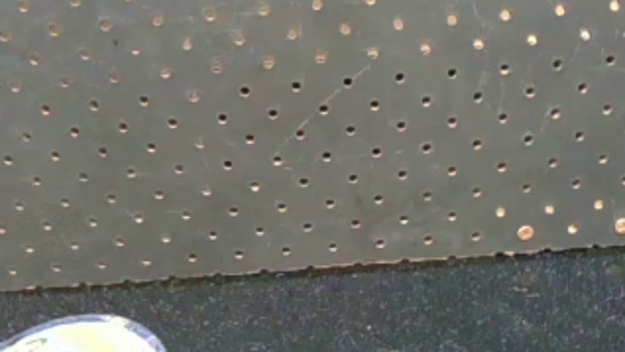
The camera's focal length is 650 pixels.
[request] Let me know the depth of pixel (189, 231). No need to be exact.
[reply] 35 centimetres from the camera.
[request] Quick one: depth of pixel (331, 213)? No need to be exact.
[reply] Close to 34 centimetres.
[request] How far away does pixel (559, 258) sit from the point where this was shot? No need to be exact.
[reply] About 35 centimetres.
